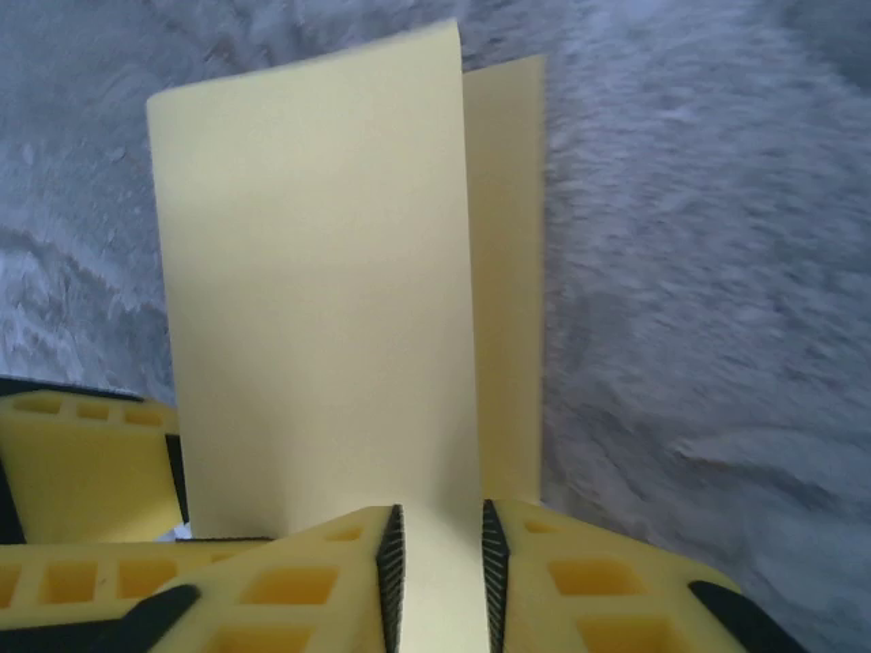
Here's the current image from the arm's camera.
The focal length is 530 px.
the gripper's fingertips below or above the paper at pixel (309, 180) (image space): below
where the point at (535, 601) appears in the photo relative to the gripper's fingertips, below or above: below
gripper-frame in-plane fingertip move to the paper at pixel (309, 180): left by 0.03 meters, up by 0.05 meters
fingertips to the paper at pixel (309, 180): 0.07 meters
